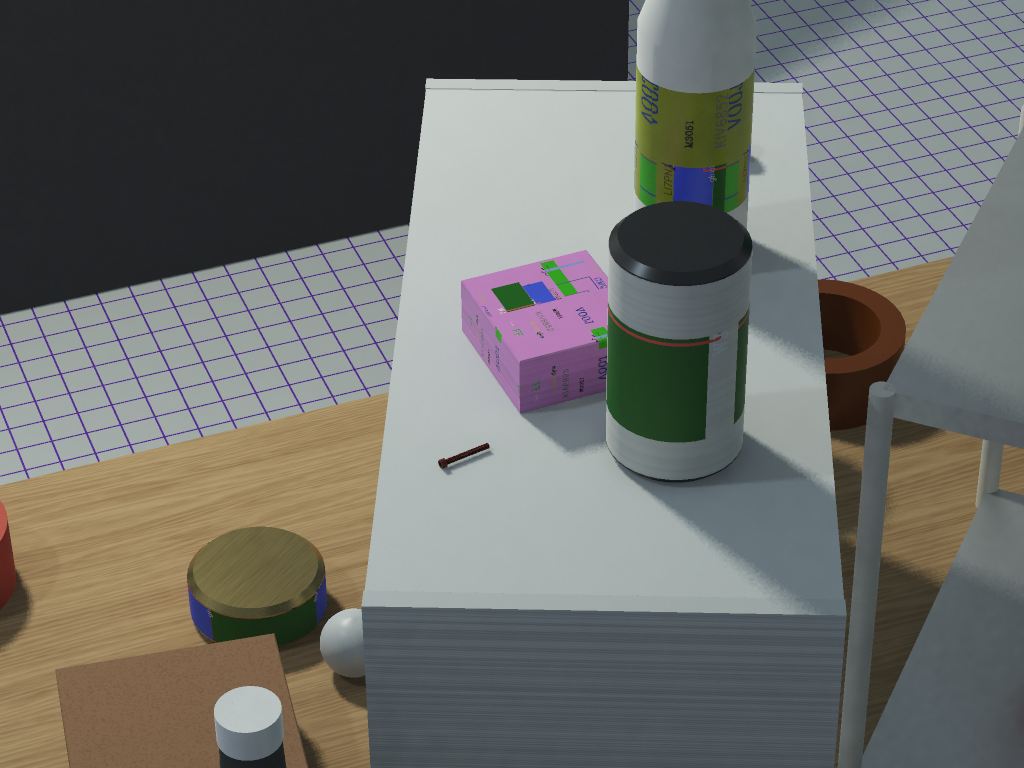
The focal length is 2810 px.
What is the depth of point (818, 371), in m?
1.409
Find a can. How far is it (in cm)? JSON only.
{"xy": [677, 340], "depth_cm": 128.4}
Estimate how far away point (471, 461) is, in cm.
135.4
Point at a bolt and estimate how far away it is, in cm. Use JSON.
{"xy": [462, 455], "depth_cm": 135.2}
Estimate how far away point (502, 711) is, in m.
1.306
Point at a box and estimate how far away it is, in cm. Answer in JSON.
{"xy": [541, 328], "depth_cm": 138.5}
